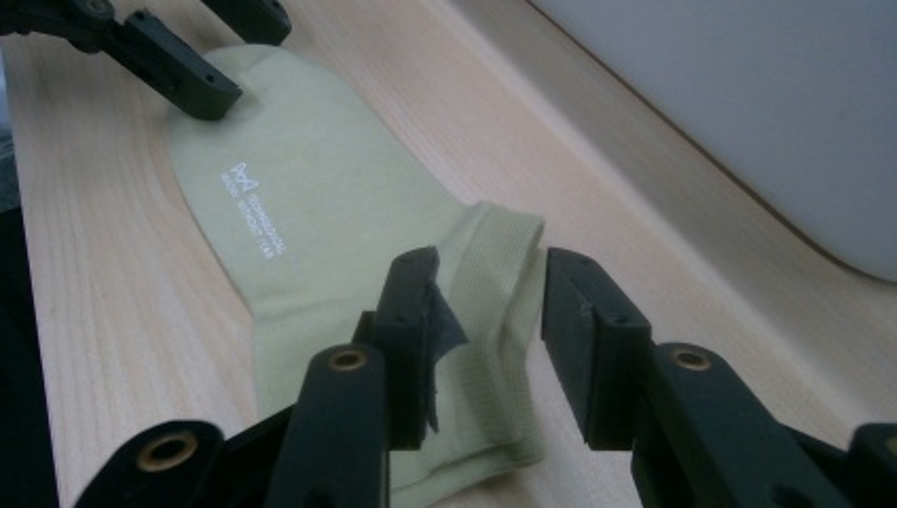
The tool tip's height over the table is 3.5 centimeters.
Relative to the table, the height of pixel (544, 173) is 0.0 centimeters.
